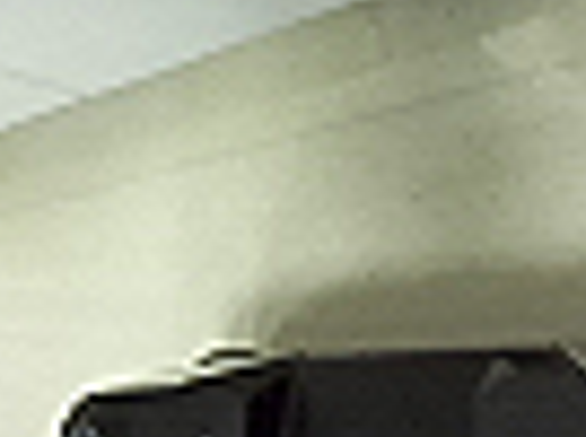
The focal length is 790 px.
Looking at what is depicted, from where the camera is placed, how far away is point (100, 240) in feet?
3.88

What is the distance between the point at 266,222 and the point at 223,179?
9.8 cm

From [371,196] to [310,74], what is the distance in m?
0.18

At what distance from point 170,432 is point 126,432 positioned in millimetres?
49

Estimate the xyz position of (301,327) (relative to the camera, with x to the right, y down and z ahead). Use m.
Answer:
(0.012, 0.125, 0.930)

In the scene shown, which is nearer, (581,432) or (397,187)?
(581,432)

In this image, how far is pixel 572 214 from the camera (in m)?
0.75

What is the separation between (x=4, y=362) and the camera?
129.9cm

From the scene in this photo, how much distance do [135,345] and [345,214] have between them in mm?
379

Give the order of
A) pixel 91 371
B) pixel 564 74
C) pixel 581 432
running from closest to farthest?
pixel 581 432, pixel 564 74, pixel 91 371

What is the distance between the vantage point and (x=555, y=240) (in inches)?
29.88

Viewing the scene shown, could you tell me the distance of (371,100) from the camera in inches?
35.52

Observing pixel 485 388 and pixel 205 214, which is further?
pixel 205 214

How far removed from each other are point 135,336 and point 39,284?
24.2cm

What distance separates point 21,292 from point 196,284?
15.39 inches

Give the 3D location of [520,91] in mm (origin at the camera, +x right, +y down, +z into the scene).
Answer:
(234, -130, 790)

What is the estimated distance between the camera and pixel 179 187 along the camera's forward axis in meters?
1.09

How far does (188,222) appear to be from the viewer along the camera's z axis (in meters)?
1.07

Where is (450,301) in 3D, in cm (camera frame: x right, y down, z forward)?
(16.4, 8.5, 82.0)

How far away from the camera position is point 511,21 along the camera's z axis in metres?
0.80

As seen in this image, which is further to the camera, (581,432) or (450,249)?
(450,249)

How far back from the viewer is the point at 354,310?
0.89m

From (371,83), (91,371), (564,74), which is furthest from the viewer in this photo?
(91,371)
